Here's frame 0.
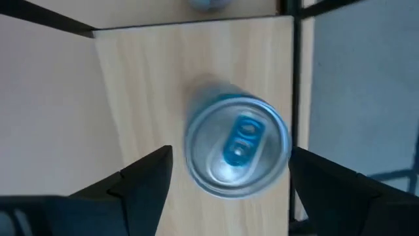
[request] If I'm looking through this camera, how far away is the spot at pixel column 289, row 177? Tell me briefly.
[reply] 11.0 inches from the camera.
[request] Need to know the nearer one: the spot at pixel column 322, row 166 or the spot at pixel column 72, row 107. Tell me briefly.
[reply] The spot at pixel column 322, row 166, it seems.
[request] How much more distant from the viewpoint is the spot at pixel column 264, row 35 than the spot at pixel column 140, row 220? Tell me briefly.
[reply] 5.8 inches.
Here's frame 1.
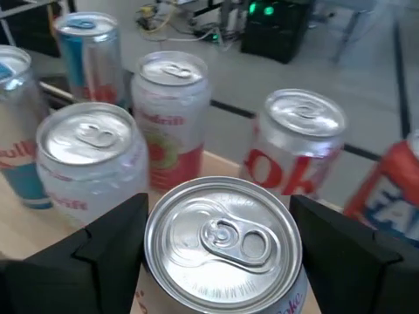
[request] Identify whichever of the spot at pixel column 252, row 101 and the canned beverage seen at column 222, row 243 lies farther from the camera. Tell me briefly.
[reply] The farther one is the spot at pixel column 252, row 101.
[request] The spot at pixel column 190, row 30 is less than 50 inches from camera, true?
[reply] no
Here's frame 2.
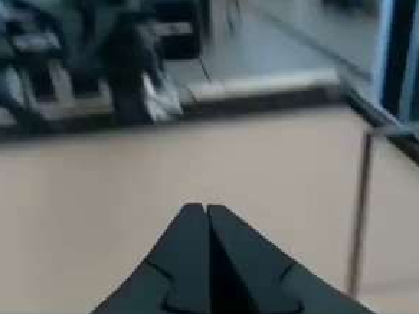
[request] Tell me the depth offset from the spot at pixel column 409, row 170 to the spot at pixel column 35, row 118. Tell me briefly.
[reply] 3.8 inches behind.
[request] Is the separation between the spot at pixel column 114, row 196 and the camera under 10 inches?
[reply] no
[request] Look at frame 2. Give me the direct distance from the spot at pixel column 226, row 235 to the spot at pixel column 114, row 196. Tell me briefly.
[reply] Best guess: 20.0 inches.
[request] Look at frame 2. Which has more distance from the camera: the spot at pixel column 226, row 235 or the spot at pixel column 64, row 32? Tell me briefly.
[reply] The spot at pixel column 64, row 32, it's more distant.
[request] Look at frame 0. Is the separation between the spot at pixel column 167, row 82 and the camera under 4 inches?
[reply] no
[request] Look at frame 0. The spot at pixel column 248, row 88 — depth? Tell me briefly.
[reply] The spot at pixel column 248, row 88 sits about 9.3 inches away.
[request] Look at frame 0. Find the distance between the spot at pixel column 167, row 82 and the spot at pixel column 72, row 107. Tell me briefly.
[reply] About 5.4 inches, straight-line.
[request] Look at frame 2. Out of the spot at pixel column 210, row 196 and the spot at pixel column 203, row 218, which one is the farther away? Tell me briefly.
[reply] It's the spot at pixel column 210, row 196.
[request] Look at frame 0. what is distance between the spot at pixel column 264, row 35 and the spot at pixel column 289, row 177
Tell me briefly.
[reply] approx 7.1 inches
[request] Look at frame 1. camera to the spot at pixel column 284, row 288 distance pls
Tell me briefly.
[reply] Maybe 3.3 inches.
